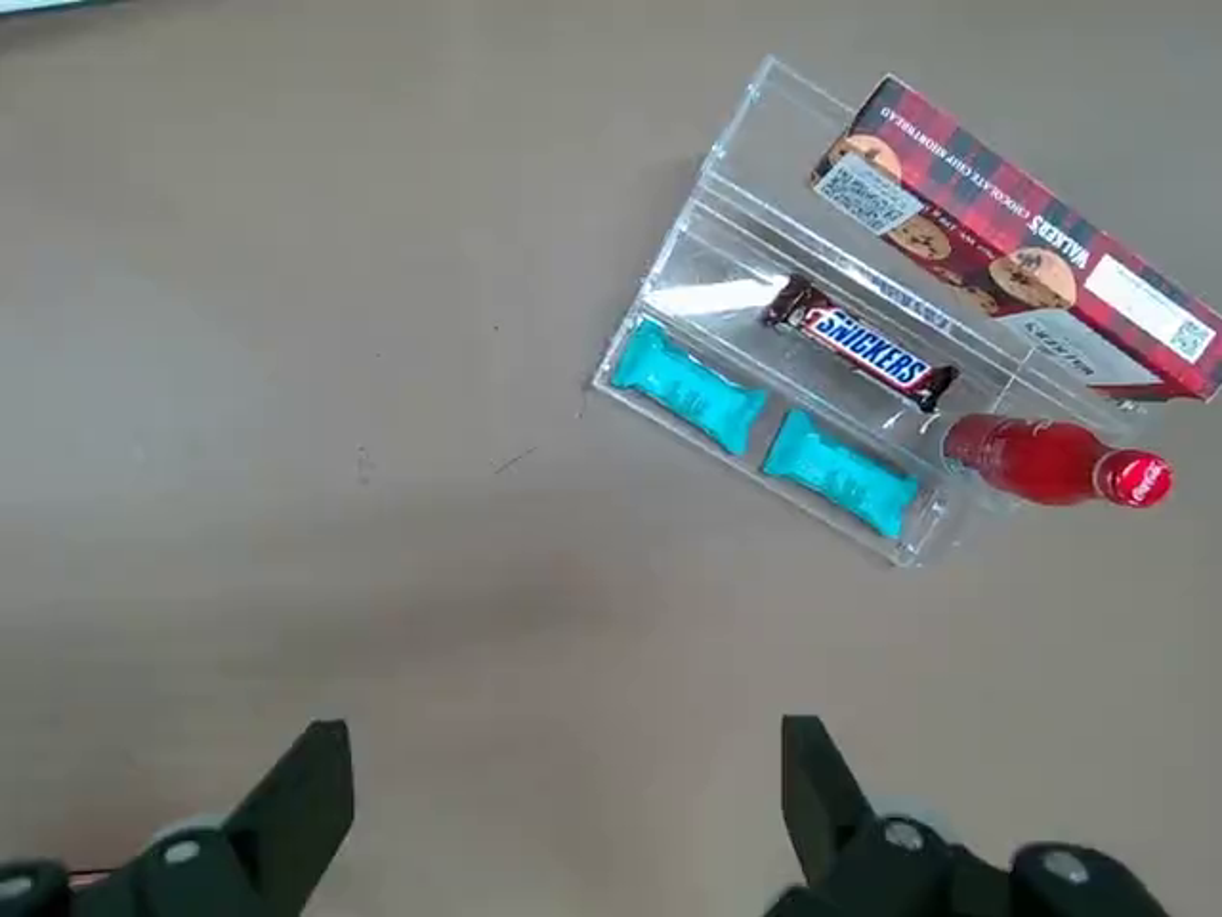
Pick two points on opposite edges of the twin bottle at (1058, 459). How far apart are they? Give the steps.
Physical size: about 5.0 cm
Opposite edges: (1054, 504), (1062, 420)
Size in the image = sqrt((1062 - 1054)^2 + (504 - 420)^2) = 84 px
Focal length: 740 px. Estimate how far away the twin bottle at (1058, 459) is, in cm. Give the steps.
Distance from the camera = focal length * physical size / size in the image = 740 * 5.0 / 84 = 44.0 cm
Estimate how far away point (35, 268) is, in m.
0.620
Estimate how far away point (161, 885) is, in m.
0.090
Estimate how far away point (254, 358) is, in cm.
62.6
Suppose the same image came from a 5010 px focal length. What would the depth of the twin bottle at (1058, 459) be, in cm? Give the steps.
Distance from the camera = focal length * physical size / size in the image = 5010 * 5.0 / 84 = 298.2 cm
